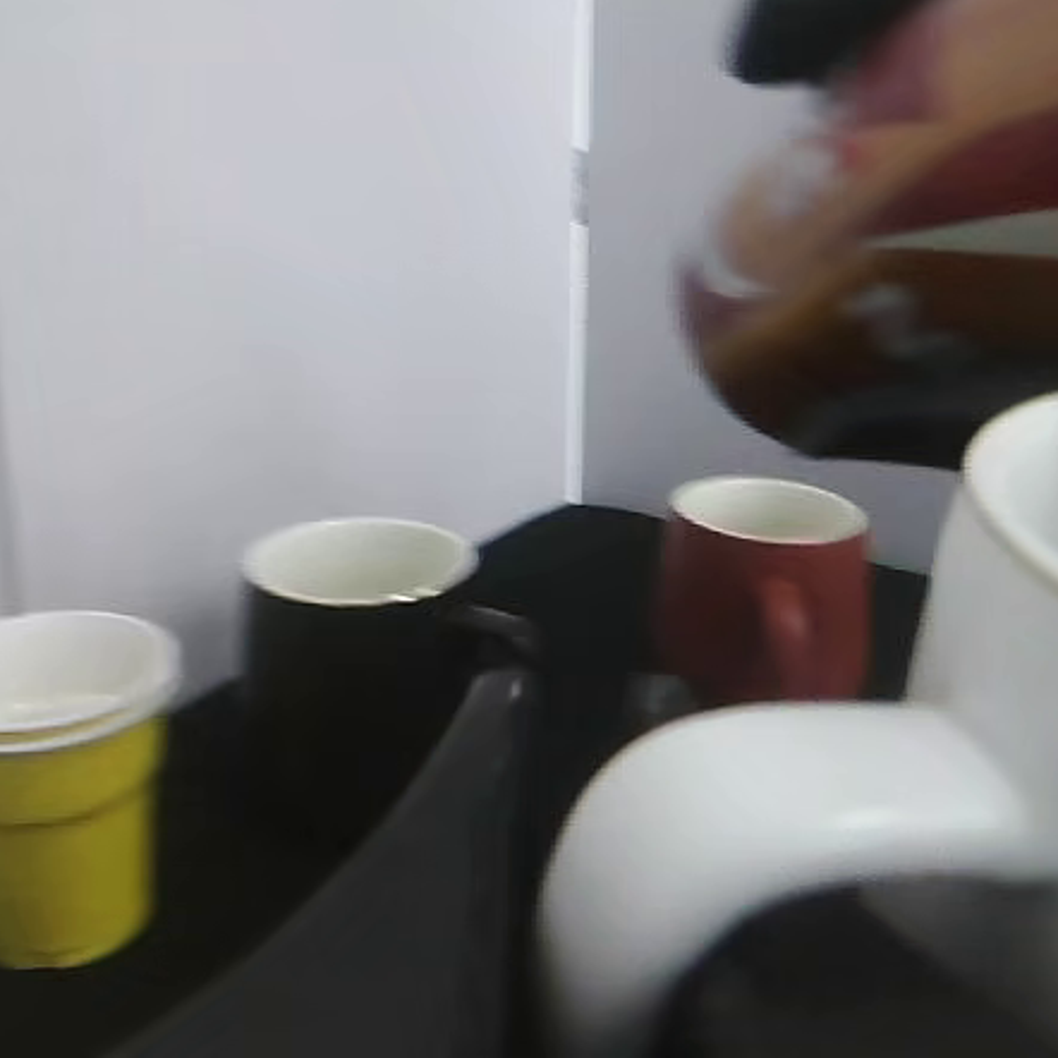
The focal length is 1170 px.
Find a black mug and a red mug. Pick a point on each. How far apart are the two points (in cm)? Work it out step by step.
Black mug: pixel (369, 671), depth ≈ 40.3 cm
Red mug: pixel (762, 590), depth ≈ 48.5 cm
Gap across the image ≈ 15.0 cm
Depth gap = 48.5 − 40.3 = 8.2 cm
Total distance = √(gap across the image² + depth gap²) = √(15.0² + 8.2²) = 17.1 cm
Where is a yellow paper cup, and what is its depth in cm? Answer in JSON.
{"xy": [37, 779], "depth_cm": 32.6}
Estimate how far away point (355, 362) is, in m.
0.573
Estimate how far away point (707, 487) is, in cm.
57.2
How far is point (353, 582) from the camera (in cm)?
46.6
